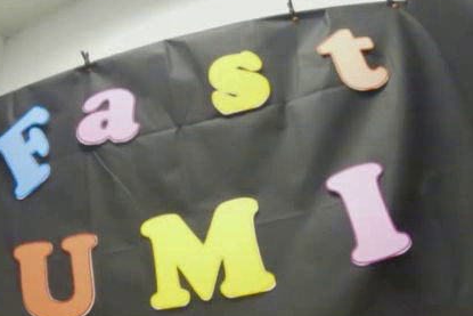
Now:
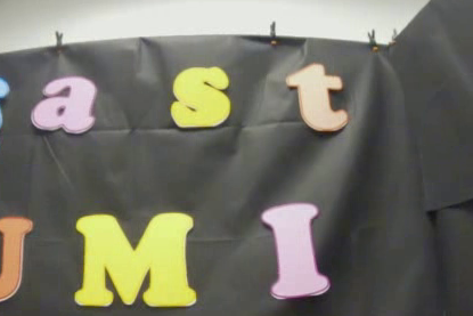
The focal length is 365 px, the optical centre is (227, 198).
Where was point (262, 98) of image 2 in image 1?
[299, 71]
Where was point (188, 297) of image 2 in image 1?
[267, 281]
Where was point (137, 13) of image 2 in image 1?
[155, 21]
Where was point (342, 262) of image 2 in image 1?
[418, 216]
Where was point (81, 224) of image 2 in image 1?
[145, 228]
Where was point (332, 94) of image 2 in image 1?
[365, 53]
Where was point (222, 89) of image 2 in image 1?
[257, 70]
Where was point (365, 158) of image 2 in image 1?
[415, 108]
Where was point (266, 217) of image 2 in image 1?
[330, 185]
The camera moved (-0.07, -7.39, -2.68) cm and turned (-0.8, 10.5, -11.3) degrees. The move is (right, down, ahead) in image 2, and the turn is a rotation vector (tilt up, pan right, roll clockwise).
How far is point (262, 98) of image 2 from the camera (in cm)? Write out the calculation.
Match in image 1: (299, 71)
Lens distortion: too large to triangulate
Depth ≈ 116.6 cm
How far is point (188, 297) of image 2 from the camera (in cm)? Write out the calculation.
Match in image 1: (267, 281)
Lens distortion: too large to triangulate
Depth ≈ 96.4 cm
